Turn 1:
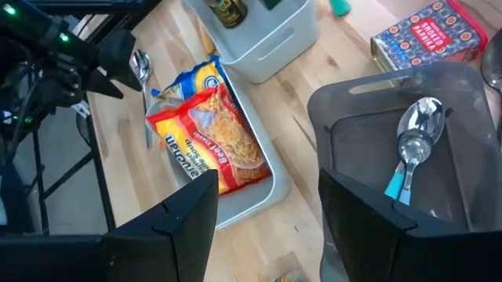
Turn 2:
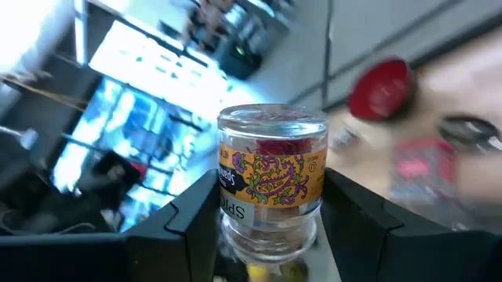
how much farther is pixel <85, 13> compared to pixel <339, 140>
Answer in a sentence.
Behind pixel <339, 140>, at a greater camera distance, sits pixel <85, 13>, by 300.2 centimeters.

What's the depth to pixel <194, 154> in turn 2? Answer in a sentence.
Pixel <194, 154> in turn 2 has a depth from the camera of 429.5 centimeters.

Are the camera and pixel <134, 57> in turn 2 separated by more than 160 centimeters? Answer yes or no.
Yes.

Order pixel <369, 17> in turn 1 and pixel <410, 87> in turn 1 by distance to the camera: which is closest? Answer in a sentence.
Of pixel <369, 17> in turn 1 and pixel <410, 87> in turn 1, the lower depth value goes to pixel <410, 87> in turn 1.

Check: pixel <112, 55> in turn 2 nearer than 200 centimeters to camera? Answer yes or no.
No.

